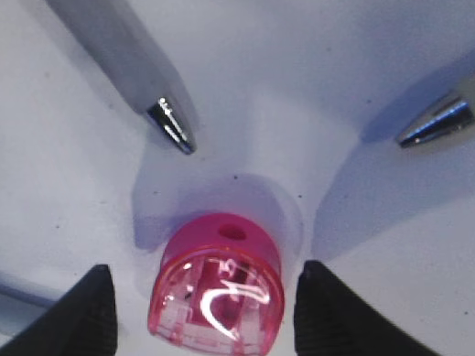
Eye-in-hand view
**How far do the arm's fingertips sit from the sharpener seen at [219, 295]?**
0.7 centimeters

